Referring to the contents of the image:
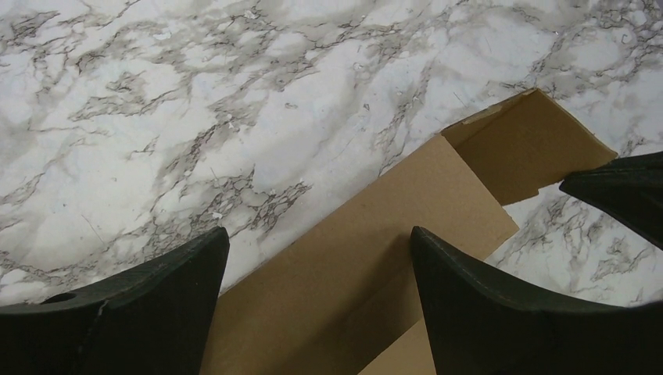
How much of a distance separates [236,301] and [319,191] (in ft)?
0.632

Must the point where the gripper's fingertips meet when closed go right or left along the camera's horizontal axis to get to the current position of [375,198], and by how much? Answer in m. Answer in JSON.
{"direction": "right", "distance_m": 0.027}

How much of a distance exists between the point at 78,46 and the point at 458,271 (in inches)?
14.72

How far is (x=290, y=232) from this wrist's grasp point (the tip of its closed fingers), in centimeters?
17.8

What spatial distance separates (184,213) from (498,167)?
26.2 cm

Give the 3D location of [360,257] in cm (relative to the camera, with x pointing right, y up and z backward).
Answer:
(1.2, -3.0, -15.4)

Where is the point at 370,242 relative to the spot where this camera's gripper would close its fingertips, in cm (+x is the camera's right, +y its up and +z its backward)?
(2.4, -0.5, -0.7)

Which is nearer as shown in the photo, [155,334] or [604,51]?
[155,334]

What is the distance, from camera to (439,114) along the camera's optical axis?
14.69 inches

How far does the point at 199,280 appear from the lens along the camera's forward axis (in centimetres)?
11.8

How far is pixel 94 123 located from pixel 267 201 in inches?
6.60

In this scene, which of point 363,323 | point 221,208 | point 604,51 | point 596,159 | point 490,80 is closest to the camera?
point 363,323

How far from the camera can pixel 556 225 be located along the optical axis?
38.7 cm

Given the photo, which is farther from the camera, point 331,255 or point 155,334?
point 331,255

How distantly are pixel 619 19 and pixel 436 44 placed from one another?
0.280 m

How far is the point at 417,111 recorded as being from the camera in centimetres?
36.8

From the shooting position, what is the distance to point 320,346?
14.6cm

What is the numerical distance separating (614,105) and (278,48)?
42.4 cm

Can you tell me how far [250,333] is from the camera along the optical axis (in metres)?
0.147

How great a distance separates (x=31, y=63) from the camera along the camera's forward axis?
0.295 meters

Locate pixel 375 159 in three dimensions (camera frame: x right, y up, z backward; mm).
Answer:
(42, 33, -351)

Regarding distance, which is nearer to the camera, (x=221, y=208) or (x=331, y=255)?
(x=331, y=255)

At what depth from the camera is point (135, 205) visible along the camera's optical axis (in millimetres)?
298

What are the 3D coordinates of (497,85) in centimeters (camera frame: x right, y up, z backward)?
(19.1, 12.4, -39.5)

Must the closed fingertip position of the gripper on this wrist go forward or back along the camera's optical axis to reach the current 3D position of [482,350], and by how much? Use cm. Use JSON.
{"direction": "back", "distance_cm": 6.9}

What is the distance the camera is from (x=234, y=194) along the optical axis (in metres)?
0.317

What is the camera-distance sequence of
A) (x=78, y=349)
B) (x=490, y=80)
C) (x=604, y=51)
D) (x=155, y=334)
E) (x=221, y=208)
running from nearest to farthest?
(x=78, y=349), (x=155, y=334), (x=221, y=208), (x=490, y=80), (x=604, y=51)
